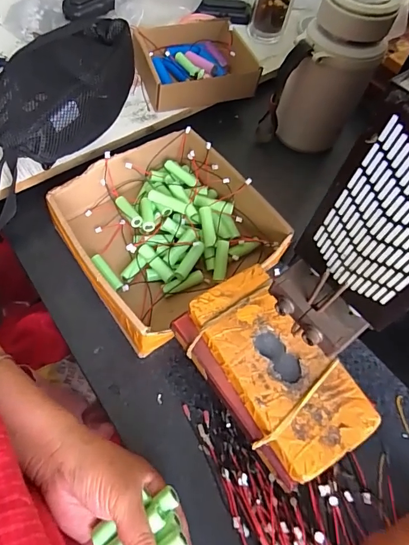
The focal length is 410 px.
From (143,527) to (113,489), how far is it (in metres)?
0.03

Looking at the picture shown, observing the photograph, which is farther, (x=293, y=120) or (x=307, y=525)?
(x=293, y=120)

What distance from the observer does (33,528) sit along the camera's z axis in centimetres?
25.4

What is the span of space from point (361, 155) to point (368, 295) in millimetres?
84

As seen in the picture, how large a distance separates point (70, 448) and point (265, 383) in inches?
6.11

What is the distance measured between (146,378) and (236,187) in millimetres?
227

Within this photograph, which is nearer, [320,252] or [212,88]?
[320,252]

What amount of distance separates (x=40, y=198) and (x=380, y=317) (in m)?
0.41

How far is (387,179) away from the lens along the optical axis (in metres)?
0.18

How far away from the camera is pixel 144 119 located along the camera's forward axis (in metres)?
0.55

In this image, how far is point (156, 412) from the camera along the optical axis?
41.0 cm

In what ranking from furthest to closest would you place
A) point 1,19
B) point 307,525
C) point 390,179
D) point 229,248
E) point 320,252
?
point 1,19 → point 229,248 → point 307,525 → point 320,252 → point 390,179

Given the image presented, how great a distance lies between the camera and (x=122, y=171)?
0.49 metres

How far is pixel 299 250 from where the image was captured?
0.863 ft

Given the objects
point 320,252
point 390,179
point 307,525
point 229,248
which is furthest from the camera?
point 229,248

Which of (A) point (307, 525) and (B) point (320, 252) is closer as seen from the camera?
(B) point (320, 252)

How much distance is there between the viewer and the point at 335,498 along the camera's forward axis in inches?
15.99

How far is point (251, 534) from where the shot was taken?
0.38 metres

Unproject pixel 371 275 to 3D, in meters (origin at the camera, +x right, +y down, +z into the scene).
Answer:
(0.086, -0.001, 0.227)

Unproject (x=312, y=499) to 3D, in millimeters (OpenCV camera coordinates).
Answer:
(89, 187, 405)

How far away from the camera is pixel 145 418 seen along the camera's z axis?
0.41m

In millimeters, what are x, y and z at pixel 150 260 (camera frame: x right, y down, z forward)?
(-62, -17, 458)

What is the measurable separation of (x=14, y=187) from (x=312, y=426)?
0.39m
